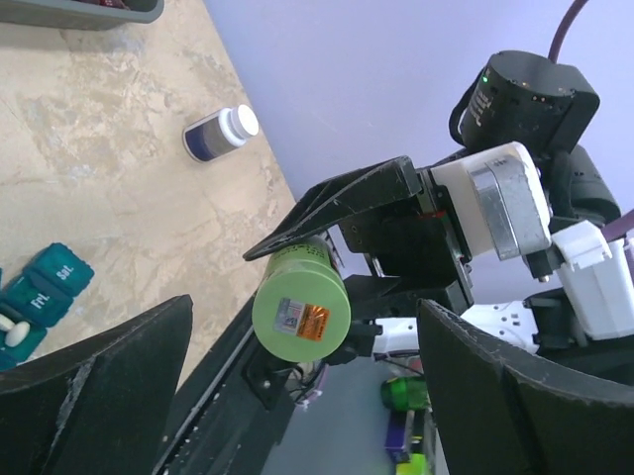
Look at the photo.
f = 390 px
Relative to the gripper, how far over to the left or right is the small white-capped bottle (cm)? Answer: 11.3 to the left
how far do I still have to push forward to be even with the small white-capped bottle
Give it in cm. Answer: 32.4
